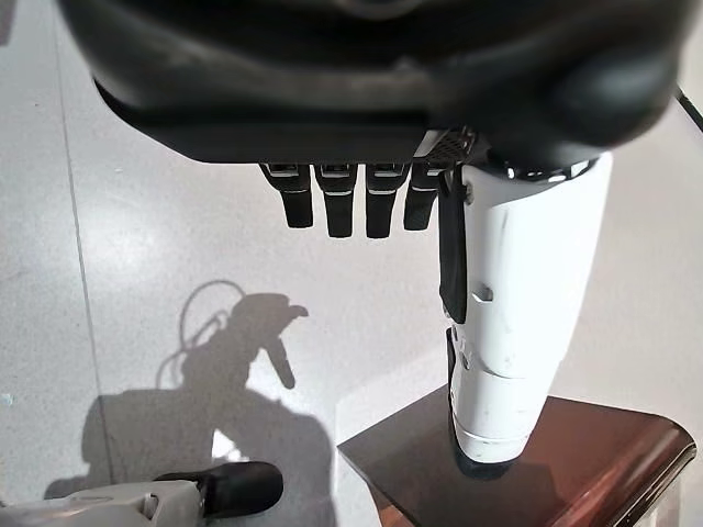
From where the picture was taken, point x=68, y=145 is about 0.592 m away.
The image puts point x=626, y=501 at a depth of 0.305 m.
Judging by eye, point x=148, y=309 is 0.551 m from the camera.
